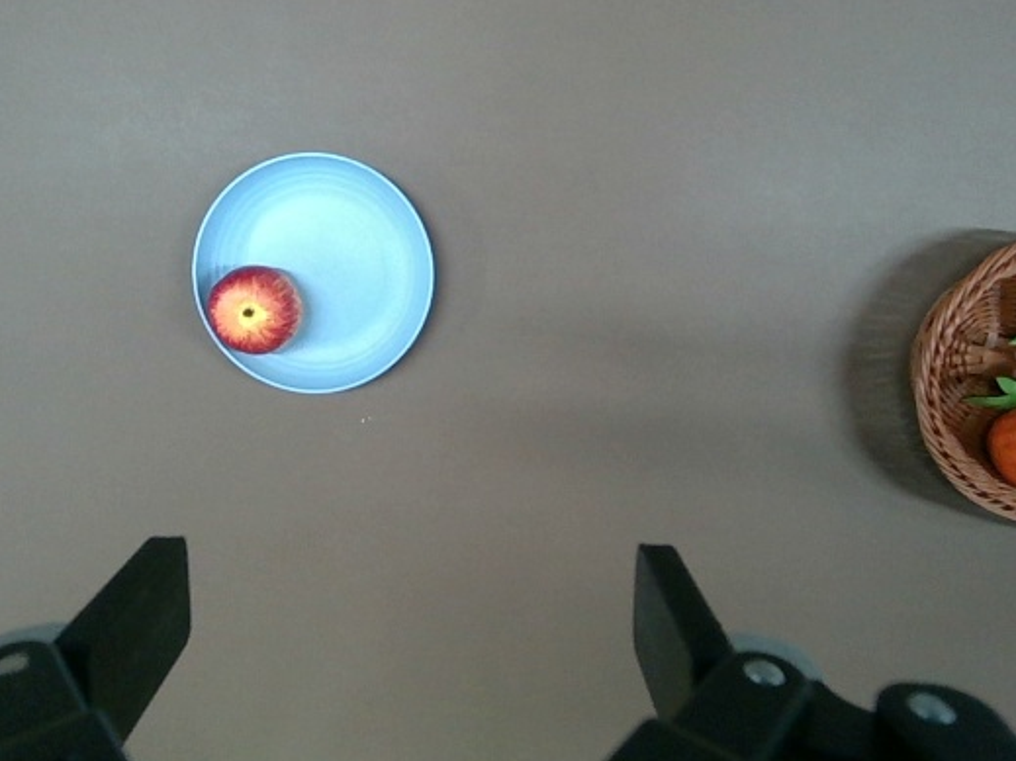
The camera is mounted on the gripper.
Q: Smaller in real life: the blue plate @ (318, 216) or the apple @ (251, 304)?
A: the apple
Q: How far should the apple @ (251, 304) move left/right, up/down and forward/back, in the camera's frame, to reach where the blue plate @ (318, 216) is?
A: right 1.7 inches, up 2.9 inches and forward 1.9 inches
